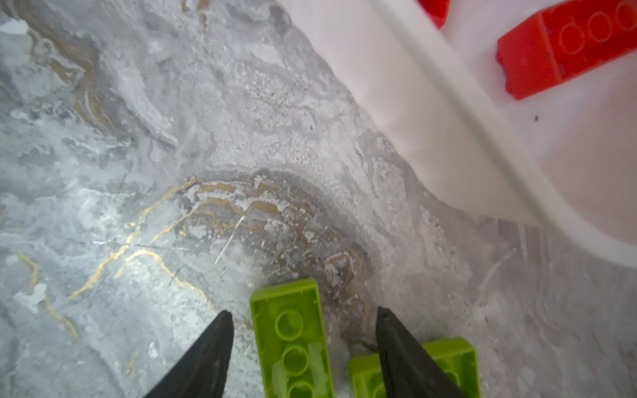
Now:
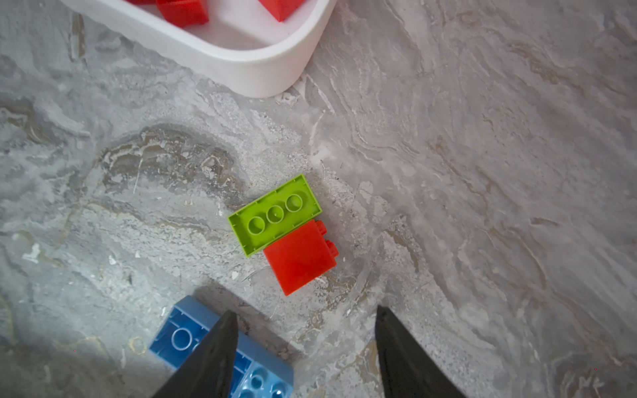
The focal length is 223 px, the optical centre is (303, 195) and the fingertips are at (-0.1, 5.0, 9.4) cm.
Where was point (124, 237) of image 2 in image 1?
[181, 324]
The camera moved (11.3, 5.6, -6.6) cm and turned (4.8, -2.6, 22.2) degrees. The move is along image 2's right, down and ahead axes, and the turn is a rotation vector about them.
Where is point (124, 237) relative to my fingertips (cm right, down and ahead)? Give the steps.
Match in image 1: (181, 324)
Lens distortion: small
Corrected for the turn = (181, 324) rotated by (-4.8, 2.6, -22.2) degrees = (250, 384)
Shift in y = 384 - 237 = 147 px
Pixels from centre = 384 - 195 = 189 px
Depth = (focal length · move down - pixels from centre · move ahead) / shift = (223 · 5.6 - 189 · (-6.6)) / 147 = (1248.8 - (-1247.4)) / 147 = 2496.2 / 147 = 17.0 cm
Right of the camera ≈ -13.6 cm
Down from the camera ≈ 3.0 cm
From the fingertips = (right, down, depth) - fingertips = (-13.6, 3.0, 17.0) - (-0.1, 5.0, 9.4) = (-13.5, -2.0, 7.6) cm
Between the fingers? no
